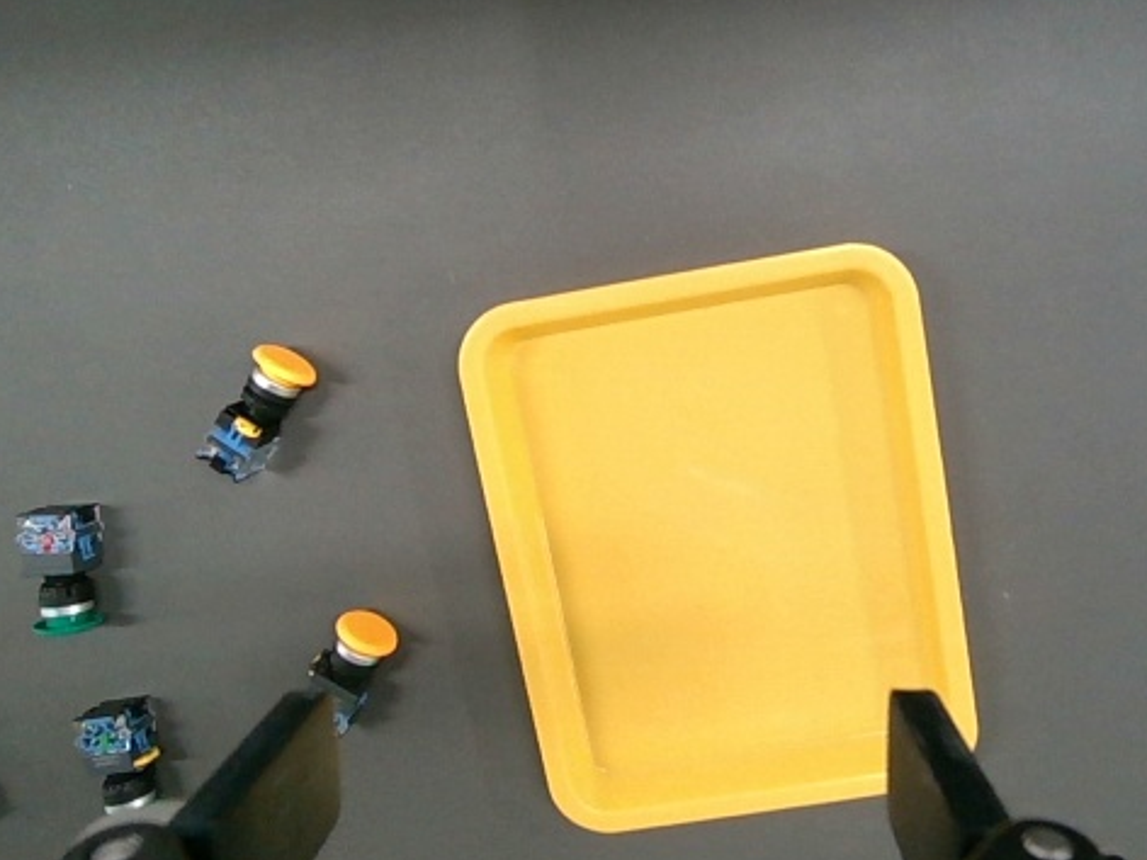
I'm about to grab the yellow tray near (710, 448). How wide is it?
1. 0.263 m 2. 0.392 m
1
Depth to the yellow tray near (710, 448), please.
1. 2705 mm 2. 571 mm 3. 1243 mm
2
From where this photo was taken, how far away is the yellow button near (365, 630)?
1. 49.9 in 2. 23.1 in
2
